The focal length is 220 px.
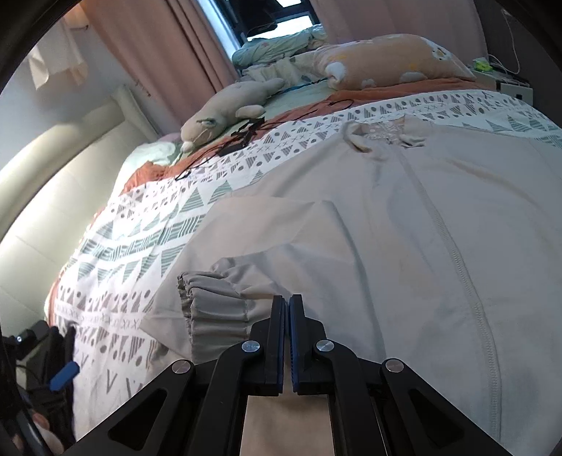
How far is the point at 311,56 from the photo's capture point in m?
1.115

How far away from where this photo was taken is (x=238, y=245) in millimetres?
305

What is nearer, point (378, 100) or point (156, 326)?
point (156, 326)

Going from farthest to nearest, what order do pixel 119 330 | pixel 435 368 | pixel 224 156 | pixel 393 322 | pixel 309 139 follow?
pixel 224 156
pixel 309 139
pixel 119 330
pixel 393 322
pixel 435 368

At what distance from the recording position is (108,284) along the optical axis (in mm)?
407

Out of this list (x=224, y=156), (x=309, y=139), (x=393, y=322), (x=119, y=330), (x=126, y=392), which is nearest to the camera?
(x=393, y=322)

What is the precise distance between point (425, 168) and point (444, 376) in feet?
0.911

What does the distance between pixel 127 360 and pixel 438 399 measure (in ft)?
1.170

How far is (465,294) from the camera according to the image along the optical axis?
14.0 centimetres

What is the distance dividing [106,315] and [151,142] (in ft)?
4.564

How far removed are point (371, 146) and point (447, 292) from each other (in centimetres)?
27.9

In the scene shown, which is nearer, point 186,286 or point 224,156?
point 186,286

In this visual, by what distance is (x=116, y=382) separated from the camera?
199mm

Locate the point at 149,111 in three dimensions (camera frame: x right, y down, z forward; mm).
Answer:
(-956, -872, 1275)

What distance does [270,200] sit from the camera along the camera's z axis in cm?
35.2

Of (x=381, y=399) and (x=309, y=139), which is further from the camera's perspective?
(x=309, y=139)

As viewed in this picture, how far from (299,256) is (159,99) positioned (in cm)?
156.9

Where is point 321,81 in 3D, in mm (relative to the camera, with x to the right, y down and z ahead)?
(222, -841, 1067)

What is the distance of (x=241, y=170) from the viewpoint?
20.01 inches

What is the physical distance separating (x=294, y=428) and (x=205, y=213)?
0.409m

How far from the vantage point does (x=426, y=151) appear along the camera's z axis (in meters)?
0.301

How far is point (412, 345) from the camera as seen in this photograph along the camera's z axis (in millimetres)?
134

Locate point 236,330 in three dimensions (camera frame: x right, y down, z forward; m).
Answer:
(-0.030, 0.067, 0.136)
